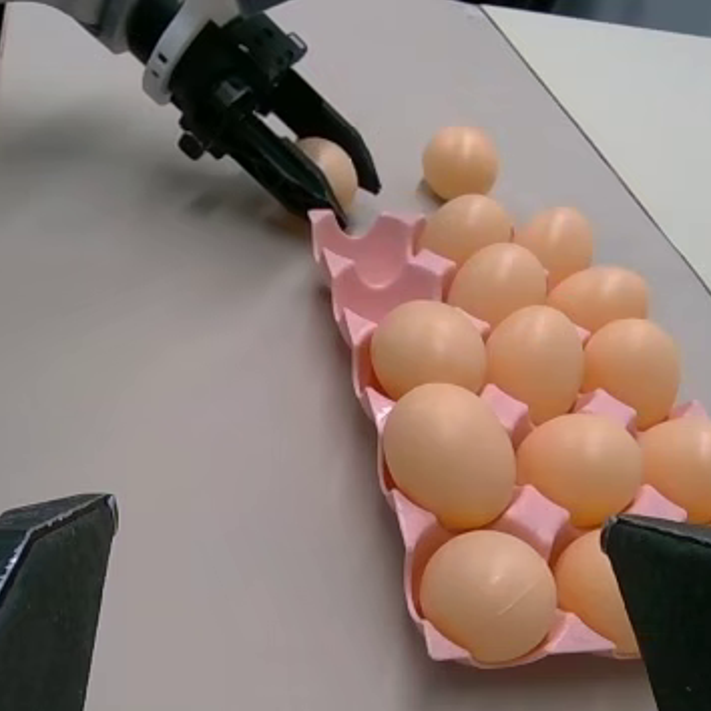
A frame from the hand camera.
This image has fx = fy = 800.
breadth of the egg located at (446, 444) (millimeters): 47
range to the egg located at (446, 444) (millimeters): 246
